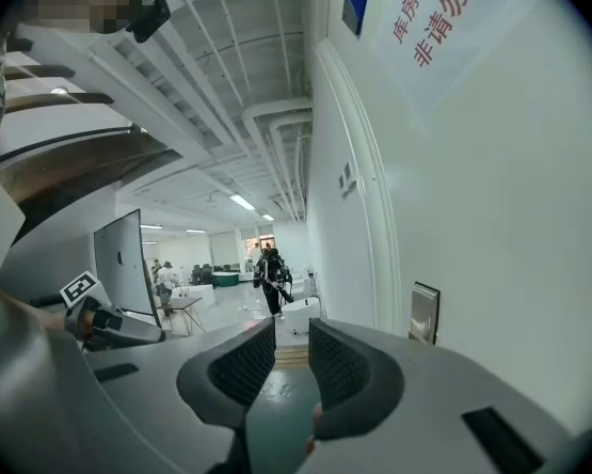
### The lock plate at pixel 422,313 to the spot at pixel 287,93, how far?
1742mm

### How much farther off is the spot at pixel 402,263 than the lock plate at pixel 422,313?
78mm

### Tell me how far into the scene the spot at pixel 414,169 sits, measured from the camera.
239mm

### How far does the spot at pixel 404,258 lie from the point of view of this shot?
313mm

### Is the spot at pixel 164,314 farther from the camera than the spot at pixel 382,110? Reply YES or NO.
YES

### Is the spot at pixel 287,93 nearer to the point the photo was taken from than the spot at pixel 305,155? Reply YES or NO.
YES

### Between the spot at pixel 305,155 and the spot at pixel 414,169, how far is it?
1980mm

